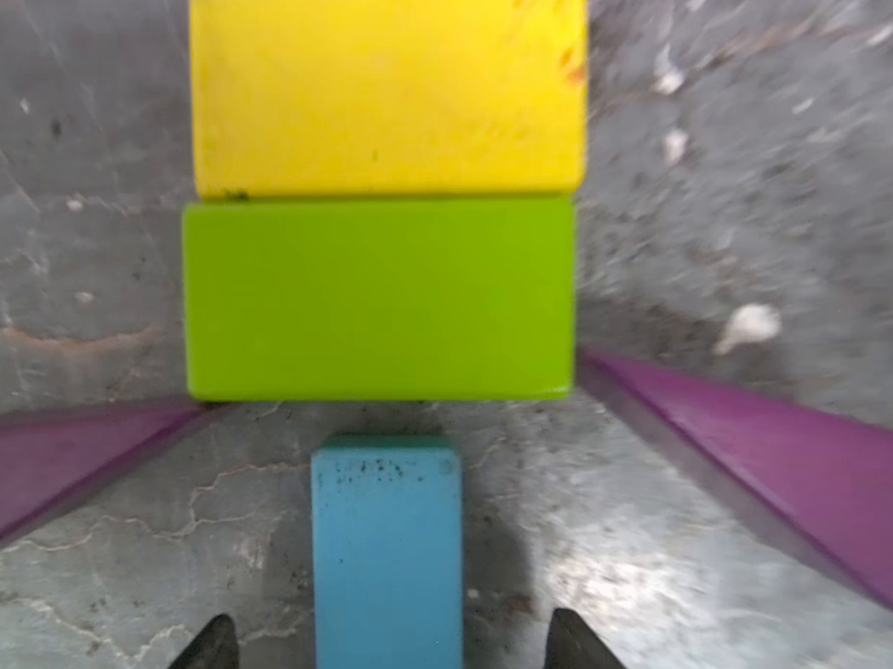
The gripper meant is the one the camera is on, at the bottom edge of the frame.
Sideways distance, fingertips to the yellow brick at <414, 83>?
3 mm right
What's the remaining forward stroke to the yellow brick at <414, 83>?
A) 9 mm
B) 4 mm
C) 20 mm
C) 20 mm
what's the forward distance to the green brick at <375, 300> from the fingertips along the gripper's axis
8 mm
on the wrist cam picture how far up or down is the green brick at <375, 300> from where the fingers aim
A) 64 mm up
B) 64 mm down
A) 64 mm up
